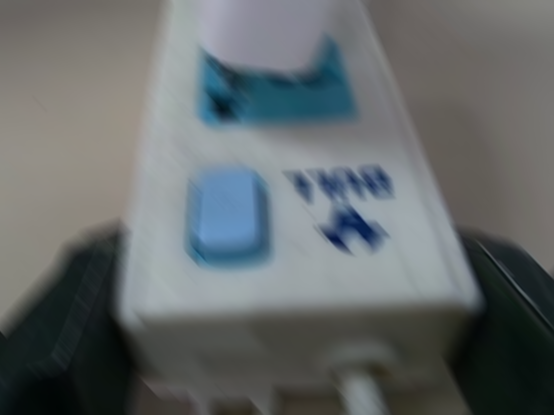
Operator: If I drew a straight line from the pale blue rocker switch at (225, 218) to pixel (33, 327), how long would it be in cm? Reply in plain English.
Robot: That's roughly 3.2 centimeters.
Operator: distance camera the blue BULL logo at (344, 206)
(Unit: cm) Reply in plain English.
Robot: Close to 8.0 centimeters.
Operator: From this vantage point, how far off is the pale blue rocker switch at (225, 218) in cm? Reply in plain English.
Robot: Around 7.5 centimeters.
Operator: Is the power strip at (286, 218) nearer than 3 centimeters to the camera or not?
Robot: no
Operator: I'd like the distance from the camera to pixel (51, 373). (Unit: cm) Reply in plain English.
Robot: It's roughly 5.7 centimeters from the lens.
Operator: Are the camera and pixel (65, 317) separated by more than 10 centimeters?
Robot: no
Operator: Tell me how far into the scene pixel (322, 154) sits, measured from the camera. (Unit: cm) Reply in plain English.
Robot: 8.8 centimeters.
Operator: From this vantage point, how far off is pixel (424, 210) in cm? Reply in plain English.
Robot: I'd estimate 8.0 centimeters.
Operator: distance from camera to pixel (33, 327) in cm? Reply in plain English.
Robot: Approximately 6.0 centimeters.
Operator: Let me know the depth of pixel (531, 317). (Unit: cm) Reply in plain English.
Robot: Somewhere near 6.5 centimeters.
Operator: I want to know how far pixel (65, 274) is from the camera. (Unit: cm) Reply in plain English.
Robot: 6.8 centimeters, roughly.
